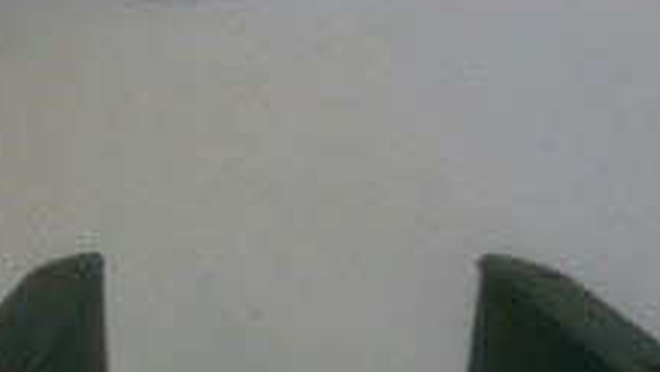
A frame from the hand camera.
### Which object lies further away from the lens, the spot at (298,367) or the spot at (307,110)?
spot at (307,110)

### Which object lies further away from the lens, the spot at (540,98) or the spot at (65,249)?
spot at (540,98)

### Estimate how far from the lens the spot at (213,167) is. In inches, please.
8.0

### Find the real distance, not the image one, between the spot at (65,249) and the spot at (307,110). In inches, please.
3.5

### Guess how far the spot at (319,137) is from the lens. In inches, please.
8.3

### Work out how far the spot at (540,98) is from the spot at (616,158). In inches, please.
1.2

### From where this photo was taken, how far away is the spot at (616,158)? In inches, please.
8.2

